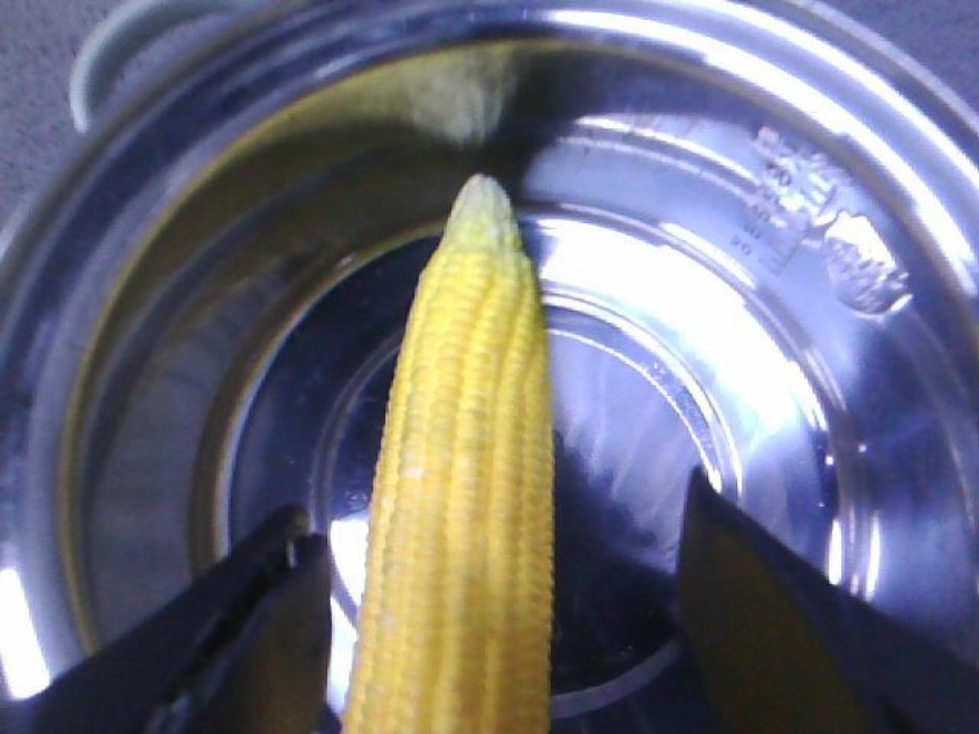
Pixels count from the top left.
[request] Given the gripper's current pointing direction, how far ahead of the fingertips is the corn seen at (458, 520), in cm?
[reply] 3.7 cm
